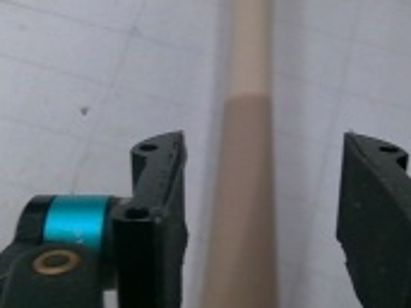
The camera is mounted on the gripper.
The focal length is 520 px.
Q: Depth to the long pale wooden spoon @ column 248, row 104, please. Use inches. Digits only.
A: 6.5
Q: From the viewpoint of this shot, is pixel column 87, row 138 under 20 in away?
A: yes
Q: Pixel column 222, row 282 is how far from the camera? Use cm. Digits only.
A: 14.0
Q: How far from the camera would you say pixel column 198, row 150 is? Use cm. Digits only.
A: 16.2
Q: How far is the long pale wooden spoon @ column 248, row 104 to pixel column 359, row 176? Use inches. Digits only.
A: 2.9
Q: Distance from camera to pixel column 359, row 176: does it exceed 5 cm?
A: yes
